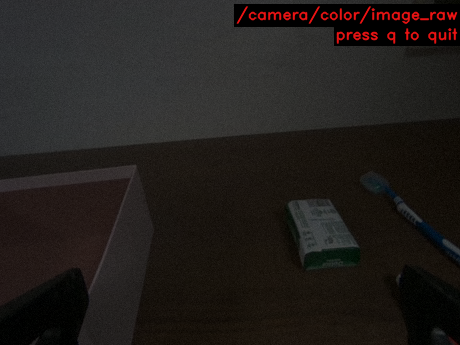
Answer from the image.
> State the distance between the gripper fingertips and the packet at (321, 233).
about 24 cm
